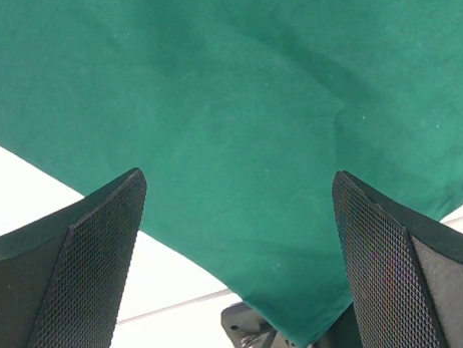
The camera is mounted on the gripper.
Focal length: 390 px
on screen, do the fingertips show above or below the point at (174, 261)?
above
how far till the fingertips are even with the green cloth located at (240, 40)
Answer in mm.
about 107 millimetres
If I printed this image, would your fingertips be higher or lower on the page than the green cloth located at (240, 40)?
lower
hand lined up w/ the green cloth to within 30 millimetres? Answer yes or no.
yes
